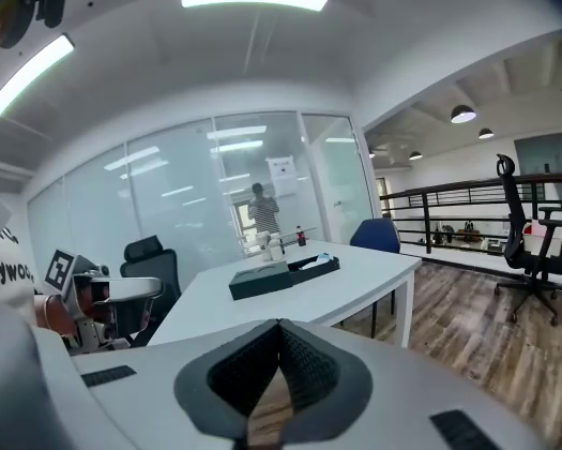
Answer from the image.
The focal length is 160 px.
### Locate any box and estimate the distance from the camera (cm).
282,274, 58 centimetres

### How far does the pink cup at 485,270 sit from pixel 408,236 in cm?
I can't see the pink cup here.

### I want the one farther from the camera, the person or pixel 355,222.
pixel 355,222

